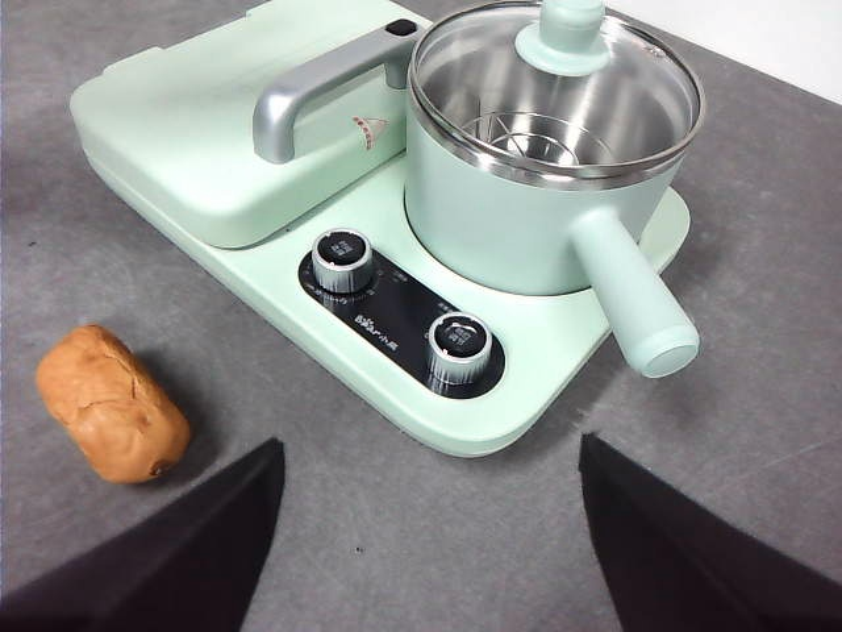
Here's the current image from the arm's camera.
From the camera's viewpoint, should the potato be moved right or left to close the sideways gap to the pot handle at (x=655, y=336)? right
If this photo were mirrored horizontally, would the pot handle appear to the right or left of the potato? left
